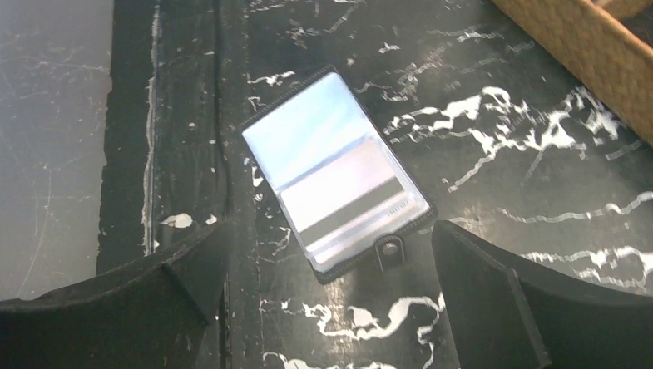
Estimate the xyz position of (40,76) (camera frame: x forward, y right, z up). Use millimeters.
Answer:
(407, -320, 120)

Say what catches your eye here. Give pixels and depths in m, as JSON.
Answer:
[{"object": "black card holder", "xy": [304, 136], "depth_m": 0.299}]

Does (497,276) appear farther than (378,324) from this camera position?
No

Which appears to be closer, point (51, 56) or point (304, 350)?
point (304, 350)

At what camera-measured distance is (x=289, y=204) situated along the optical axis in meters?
0.287

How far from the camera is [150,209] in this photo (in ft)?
1.079

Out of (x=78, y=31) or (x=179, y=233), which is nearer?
(x=179, y=233)

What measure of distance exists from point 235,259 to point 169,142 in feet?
0.436

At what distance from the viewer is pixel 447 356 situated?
0.243 meters

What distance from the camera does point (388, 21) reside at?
31.5 cm

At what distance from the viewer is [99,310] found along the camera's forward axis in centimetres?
7.2

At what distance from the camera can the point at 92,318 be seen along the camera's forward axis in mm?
70

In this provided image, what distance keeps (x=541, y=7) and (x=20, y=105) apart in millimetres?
516

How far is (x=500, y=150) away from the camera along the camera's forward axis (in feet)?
0.873

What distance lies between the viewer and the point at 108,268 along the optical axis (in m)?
0.324

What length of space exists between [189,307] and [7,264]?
0.359 m

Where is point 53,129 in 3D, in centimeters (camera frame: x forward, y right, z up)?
(38.3, -28.6, 5.8)
